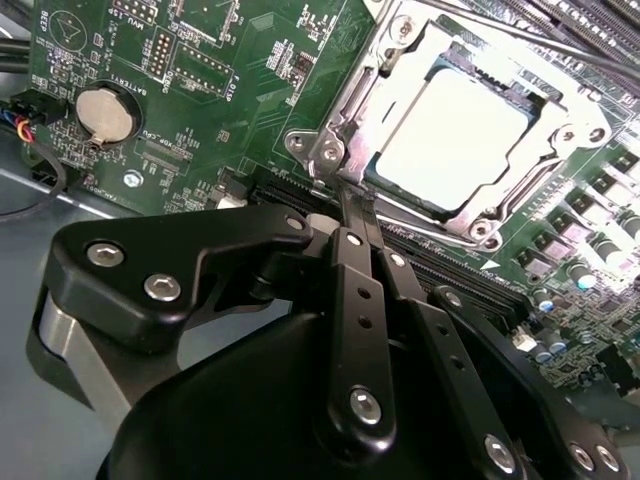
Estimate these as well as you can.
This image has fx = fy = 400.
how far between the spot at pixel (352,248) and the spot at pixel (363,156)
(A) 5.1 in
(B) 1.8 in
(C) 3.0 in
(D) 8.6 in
B
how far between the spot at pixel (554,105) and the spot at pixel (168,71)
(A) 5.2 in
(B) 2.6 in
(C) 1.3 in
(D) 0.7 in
A
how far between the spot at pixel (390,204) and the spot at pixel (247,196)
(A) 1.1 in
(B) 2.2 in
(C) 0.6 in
B
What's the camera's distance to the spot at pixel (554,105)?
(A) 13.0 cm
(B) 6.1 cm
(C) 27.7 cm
A
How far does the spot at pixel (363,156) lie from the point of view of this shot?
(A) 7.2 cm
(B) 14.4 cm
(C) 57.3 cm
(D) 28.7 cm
B
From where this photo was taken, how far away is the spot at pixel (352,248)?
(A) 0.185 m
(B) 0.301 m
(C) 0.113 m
C
